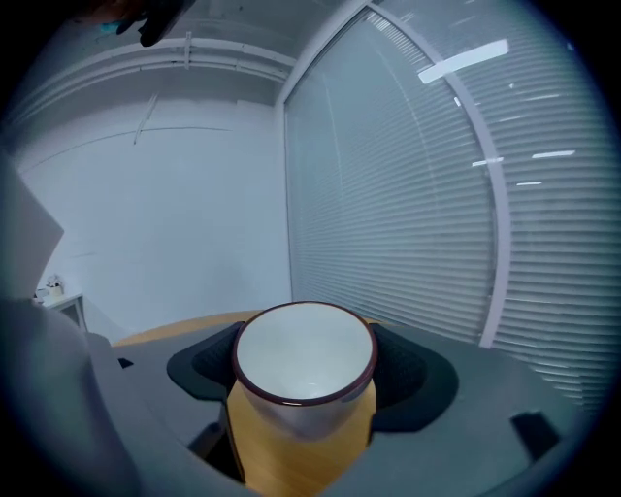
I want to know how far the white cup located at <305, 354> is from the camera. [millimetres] Estimated at 73 millimetres.
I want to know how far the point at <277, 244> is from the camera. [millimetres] Estimated at 967 millimetres.
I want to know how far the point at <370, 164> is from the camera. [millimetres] Estimated at 466 millimetres.
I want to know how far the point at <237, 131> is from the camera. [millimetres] Estimated at 798 millimetres.
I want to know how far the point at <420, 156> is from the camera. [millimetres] Estimated at 320 millimetres.
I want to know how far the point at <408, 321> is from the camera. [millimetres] Estimated at 381 millimetres.
